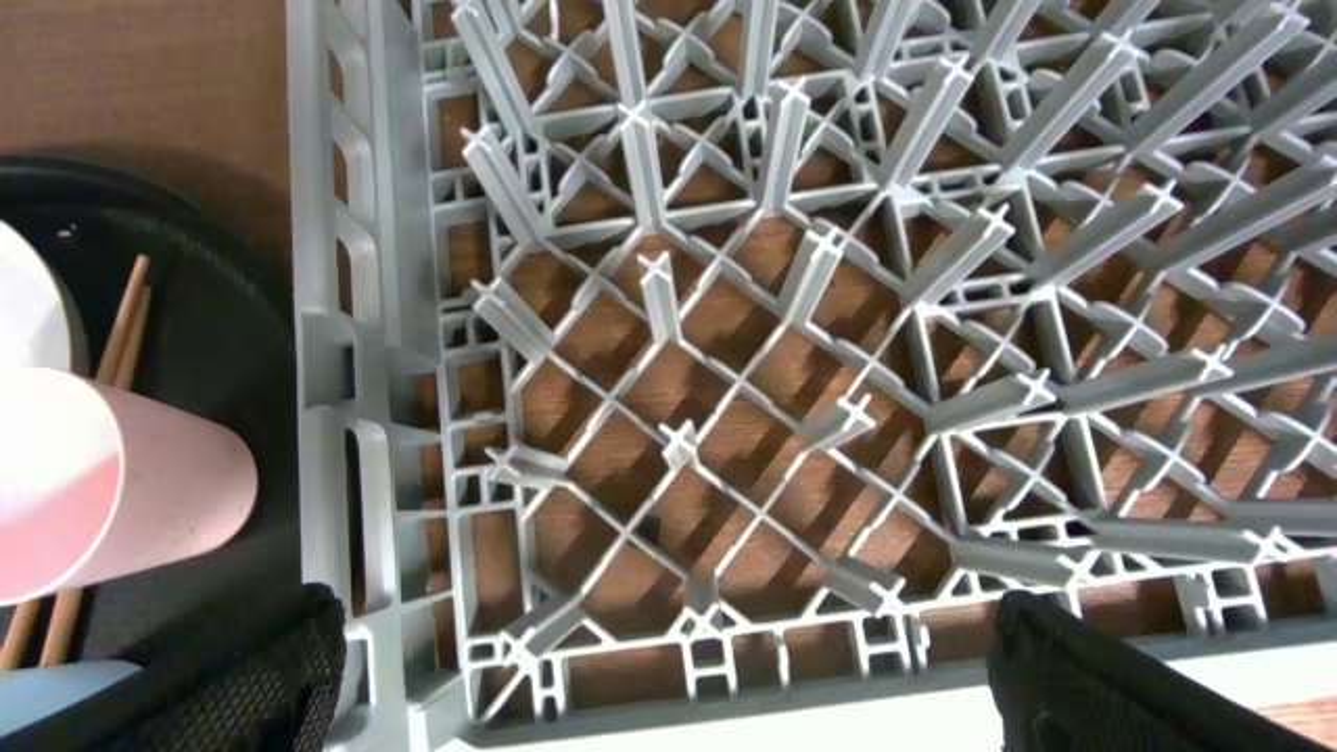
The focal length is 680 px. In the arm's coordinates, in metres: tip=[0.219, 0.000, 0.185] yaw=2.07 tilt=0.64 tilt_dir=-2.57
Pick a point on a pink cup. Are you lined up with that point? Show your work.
Pink cup: at (128, 477)
Going straight down, the gripper lands at: (689, 552)
Offset right in the image ≈ -0.179 m
Offset up in the image ≈ 0.026 m
Image right, in the arm's axes = (cos(yaw), sin(yaw)) = (cos(2.07), sin(2.07)) = (-0.479, 0.878)
Image up, in the arm's axes = (-sin(yaw), cos(yaw)) = (-0.878, -0.479)
Move = offset right × image right + offset up × image up = -0.179 × (-0.479, 0.878) + 0.026 × (-0.878, -0.479) = (0.063, -0.170) m
New position = tip + move = (0.219, 0.000) + (0.063, -0.170) = (0.282, -0.170) m
Distance to move = √(0.063² + (-0.170)²) = 0.181 m
Lined up (within 0.02 m)? 0.181 ≥ 0.02, so no
